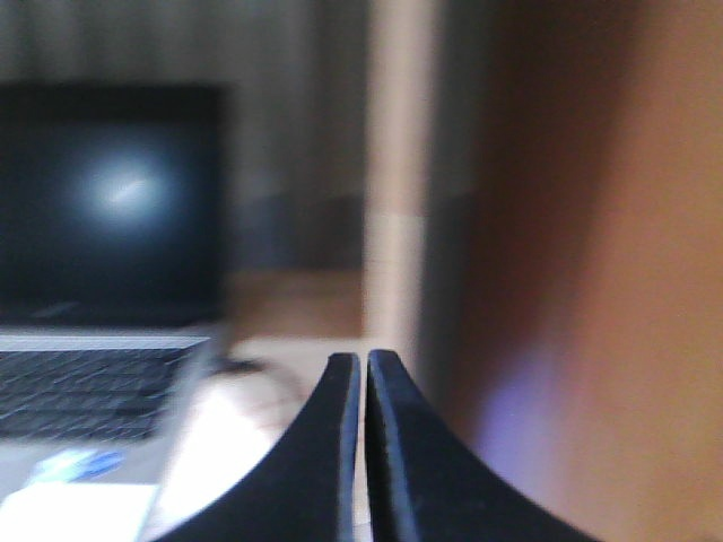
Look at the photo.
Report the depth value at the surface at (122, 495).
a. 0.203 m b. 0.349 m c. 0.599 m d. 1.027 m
b
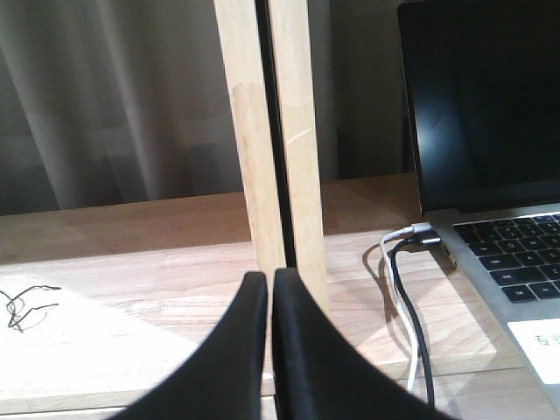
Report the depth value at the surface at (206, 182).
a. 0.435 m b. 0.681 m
b
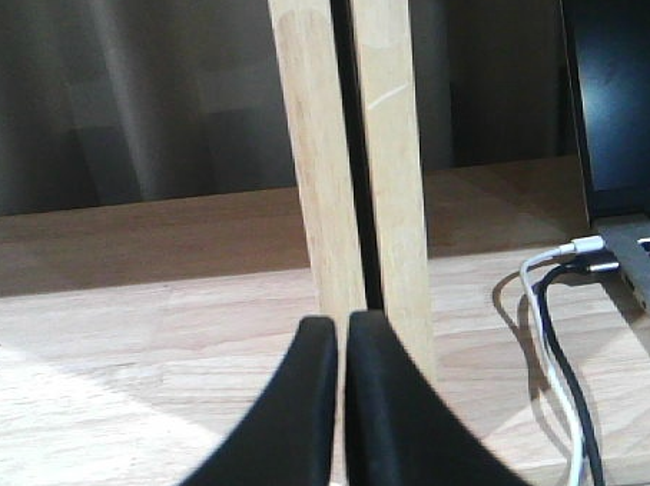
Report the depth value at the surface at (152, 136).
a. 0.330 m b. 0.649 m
b
